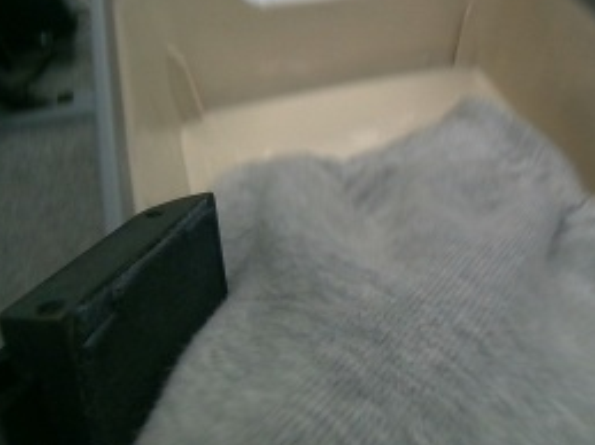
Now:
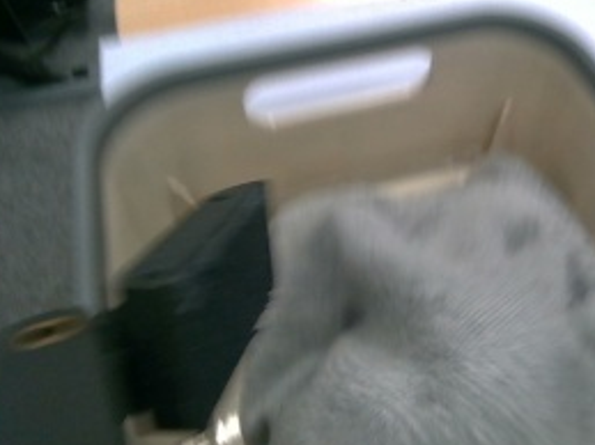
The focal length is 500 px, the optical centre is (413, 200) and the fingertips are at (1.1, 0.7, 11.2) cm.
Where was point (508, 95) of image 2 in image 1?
out of view
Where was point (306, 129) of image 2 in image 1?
[291, 13]
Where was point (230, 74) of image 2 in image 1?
out of view
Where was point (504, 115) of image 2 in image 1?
[470, 14]
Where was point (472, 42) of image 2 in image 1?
out of view
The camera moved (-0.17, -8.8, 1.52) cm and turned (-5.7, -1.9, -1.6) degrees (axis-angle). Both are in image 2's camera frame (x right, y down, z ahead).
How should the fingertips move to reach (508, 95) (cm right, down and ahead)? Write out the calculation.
Same point in image 1: out of view, so can't triangulate
Depth ~ 24.3 cm
Right of the camera = (x - centre x) * depth / focal length = (508 - 413) * 24.3 / 500 = 4.6 cm
Down from the camera = (y - centre y) * depth / focal length = (95 - 200) * 24.3 / 500 = -5.1 cm
Offset = (right, down, depth) - fingertips = (4.6, -5.1, 24.3) - (1.1, 0.7, 11.2) = (3.5, -5.8, 13.1) cm
Would the fingertips close on that exact spot? no
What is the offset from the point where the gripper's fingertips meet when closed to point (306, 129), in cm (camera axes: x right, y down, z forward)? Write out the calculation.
Same point in image 1: (291, 13)
Lens distortion: small
Without the rotation = (291, 13) rotated by (5.7, 1.9, 1.6) degrees = (310, -48)
Disparity in y = -48 - 129 = -177 px
Pixels from centre = -48 - 200 = -248 px
Depth = (focal length * move down - pixels from centre * move ahead) / disparity = (500 * (-8.8) - (-248) * 1.52) / (-177) = (-4400 - (-376.96)) / (-177) = -4023.04 / (-177) = 22.7 cm
Right of the camera = (x - centre x) * depth / focal length = (306 - 413) * 22.7 / 500 = -4.9 cm
Down from the camera = (y - centre y) * depth / focal length = (129 - 200) * 22.7 / 500 = -3.2 cm
Offset = (right, down, depth) - fingertips = (-4.9, -3.2, 22.7) - (1.1, 0.7, 11.2) = (-6.0, -3.9, 11.5) cm
Would the fingertips close on that exact spot? no
